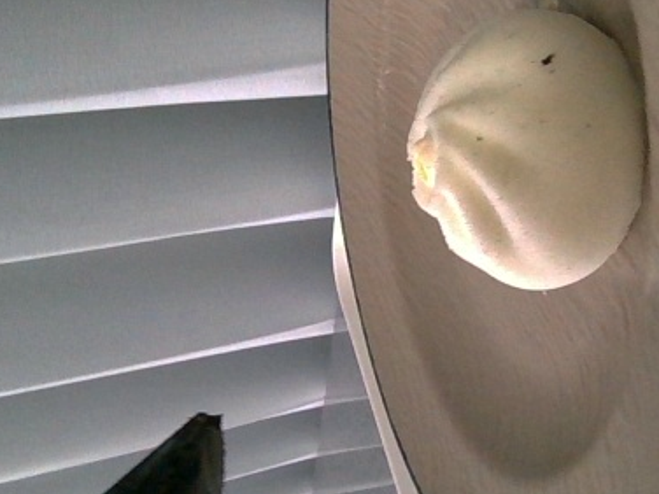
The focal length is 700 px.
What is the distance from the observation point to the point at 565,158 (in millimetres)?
117

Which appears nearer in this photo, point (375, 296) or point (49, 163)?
point (375, 296)

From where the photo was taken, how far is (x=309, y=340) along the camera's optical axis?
676 mm

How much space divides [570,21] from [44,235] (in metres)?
0.388

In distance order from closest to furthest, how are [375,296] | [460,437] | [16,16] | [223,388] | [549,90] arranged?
1. [549,90]
2. [460,437]
3. [375,296]
4. [16,16]
5. [223,388]

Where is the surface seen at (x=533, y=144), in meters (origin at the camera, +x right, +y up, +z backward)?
(0.035, 0.018, -0.119)

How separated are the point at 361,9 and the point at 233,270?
0.361 meters

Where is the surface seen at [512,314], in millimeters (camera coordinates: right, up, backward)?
(51, -19, -189)

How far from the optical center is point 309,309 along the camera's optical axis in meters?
0.595

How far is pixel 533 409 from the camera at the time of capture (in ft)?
0.583

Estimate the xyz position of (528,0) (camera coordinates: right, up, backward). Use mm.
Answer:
(47, 58, -162)

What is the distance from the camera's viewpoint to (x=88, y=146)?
43.4cm

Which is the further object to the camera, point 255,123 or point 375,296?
point 255,123

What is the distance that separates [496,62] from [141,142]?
0.348 meters

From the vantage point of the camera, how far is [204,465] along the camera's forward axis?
95 millimetres

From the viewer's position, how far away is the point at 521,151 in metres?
0.120

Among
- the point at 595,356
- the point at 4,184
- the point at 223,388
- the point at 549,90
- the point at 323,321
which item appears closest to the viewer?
the point at 549,90

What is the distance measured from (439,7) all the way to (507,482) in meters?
0.136

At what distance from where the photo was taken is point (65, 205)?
0.442 metres

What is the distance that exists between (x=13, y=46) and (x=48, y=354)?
276 millimetres

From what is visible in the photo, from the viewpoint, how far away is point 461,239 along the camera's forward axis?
0.436 feet

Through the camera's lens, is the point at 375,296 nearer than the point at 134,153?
Yes

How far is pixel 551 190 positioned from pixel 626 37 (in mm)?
34
